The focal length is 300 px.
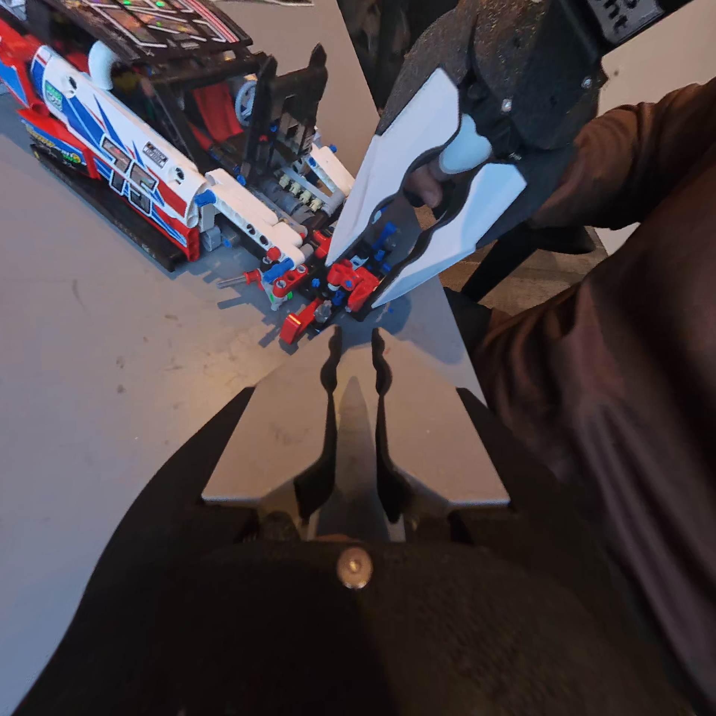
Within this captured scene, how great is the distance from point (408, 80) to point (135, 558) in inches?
7.57

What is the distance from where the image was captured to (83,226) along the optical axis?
0.161 meters

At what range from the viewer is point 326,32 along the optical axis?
34.6 centimetres

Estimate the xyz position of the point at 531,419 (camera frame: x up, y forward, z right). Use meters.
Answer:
(-0.049, 0.239, 0.138)

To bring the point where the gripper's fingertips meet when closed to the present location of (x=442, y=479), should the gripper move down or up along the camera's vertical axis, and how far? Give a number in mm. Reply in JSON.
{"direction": "down", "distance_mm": 42}

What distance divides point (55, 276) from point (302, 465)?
16.8cm

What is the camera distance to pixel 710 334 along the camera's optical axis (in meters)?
0.176

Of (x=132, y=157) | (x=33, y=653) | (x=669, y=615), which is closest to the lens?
(x=33, y=653)

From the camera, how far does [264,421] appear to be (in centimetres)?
8.2

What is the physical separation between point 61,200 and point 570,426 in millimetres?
346

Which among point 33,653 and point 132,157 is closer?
point 33,653

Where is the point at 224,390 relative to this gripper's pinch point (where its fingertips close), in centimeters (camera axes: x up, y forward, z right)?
(-3.2, 0.2, -6.8)

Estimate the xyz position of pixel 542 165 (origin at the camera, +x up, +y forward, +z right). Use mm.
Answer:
(99, 155, 95)

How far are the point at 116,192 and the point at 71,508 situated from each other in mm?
158

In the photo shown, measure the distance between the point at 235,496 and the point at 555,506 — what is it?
0.222 ft

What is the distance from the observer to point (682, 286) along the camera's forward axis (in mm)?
196

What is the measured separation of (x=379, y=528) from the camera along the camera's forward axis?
15.5 cm

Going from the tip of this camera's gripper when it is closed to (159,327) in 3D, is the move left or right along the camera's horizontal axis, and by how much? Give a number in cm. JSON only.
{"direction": "left", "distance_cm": 10.2}

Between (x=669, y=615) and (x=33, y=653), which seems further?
(x=669, y=615)

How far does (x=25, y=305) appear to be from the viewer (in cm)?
13.7

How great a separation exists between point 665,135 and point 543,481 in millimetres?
395

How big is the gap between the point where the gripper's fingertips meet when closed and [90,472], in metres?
0.129

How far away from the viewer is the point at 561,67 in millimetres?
142

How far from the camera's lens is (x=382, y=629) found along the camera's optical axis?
0.043 metres

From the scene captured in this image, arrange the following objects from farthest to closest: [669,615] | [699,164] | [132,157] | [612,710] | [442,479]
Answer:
1. [699,164]
2. [669,615]
3. [132,157]
4. [442,479]
5. [612,710]

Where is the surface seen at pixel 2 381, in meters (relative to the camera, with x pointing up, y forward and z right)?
(-0.010, 0.124, -0.147)

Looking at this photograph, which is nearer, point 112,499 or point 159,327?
point 112,499
